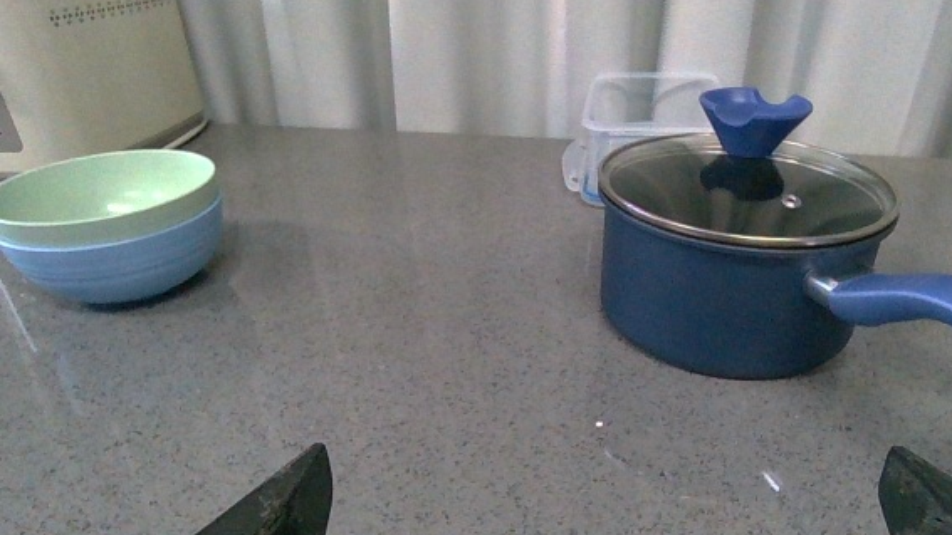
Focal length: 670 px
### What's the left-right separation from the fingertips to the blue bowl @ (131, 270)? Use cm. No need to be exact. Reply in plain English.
Seen from the wrist camera, the blue bowl @ (131, 270) is offset from the fingertips by 26 cm left.

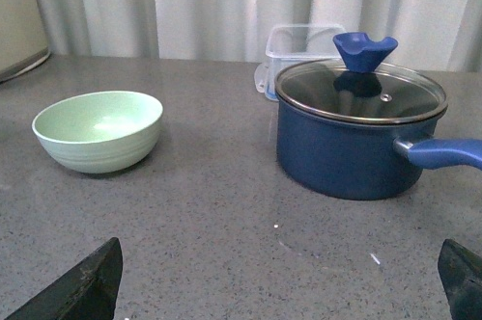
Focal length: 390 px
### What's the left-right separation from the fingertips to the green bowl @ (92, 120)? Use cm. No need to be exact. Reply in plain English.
Seen from the wrist camera, the green bowl @ (92, 120) is offset from the fingertips by 19 cm left.

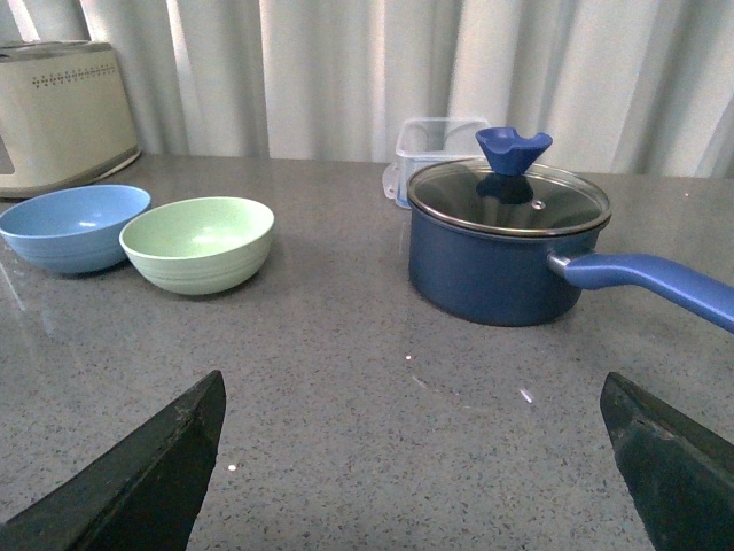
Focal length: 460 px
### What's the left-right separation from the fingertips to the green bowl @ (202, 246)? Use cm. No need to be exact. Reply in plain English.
Seen from the wrist camera, the green bowl @ (202, 246) is offset from the fingertips by 18 cm left.

